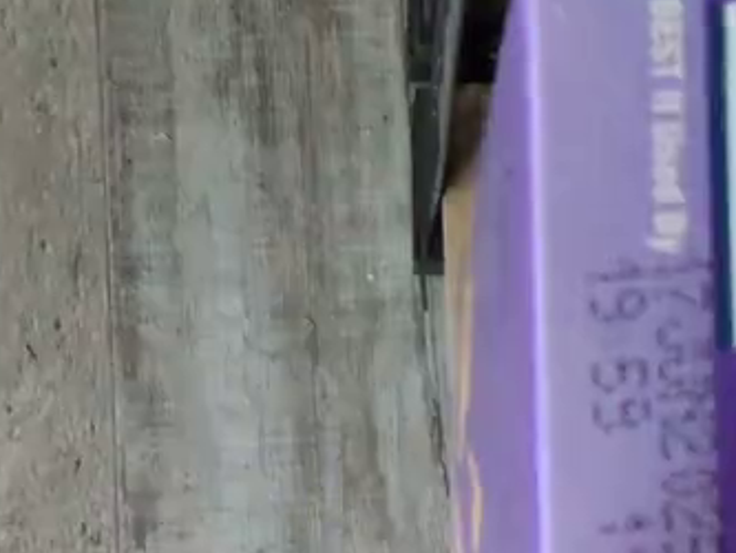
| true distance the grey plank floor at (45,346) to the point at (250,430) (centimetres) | 6.1 |
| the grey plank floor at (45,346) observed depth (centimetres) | 36.9 |
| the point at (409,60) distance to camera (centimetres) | 37.5 |
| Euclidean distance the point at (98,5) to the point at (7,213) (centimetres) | 6.4 |
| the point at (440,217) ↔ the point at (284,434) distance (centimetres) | 8.3 |
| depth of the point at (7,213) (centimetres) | 37.4 |
